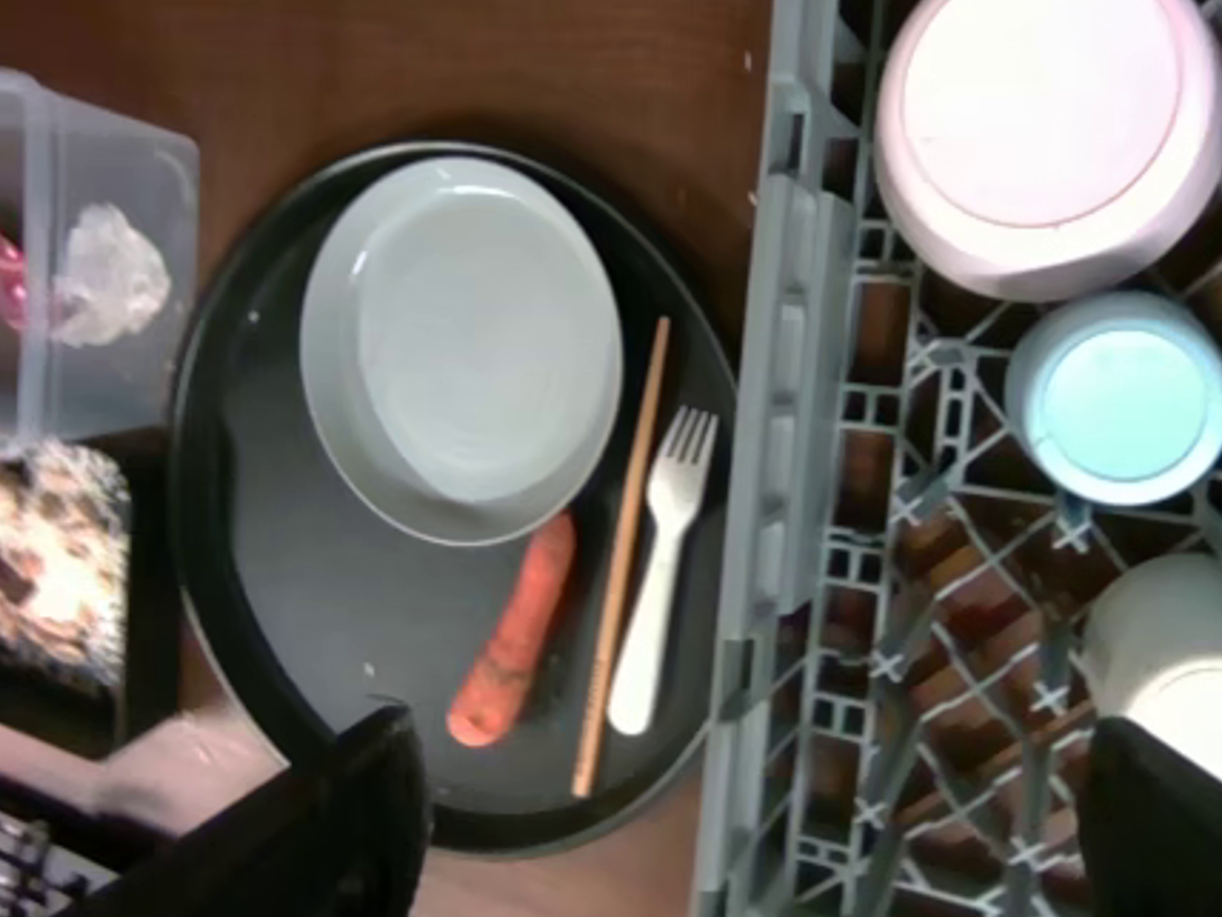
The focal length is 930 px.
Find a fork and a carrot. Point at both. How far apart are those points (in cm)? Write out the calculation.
Fork: at (680, 467), depth: about 42.1 cm
Carrot: at (483, 709), depth: about 44.7 cm
Difference across the image: about 15.3 cm
Depth difference = 44.7 - 42.1 = 2.6 cm
Distance = sqrt(difference across the image^2 + depth difference^2) = sqrt(15.3^2 + 2.6^2) = 15.5 cm
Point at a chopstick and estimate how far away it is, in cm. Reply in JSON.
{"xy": [663, 335], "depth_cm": 42.5}
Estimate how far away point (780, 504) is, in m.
0.344
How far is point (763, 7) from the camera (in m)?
0.405
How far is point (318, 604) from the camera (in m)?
0.515
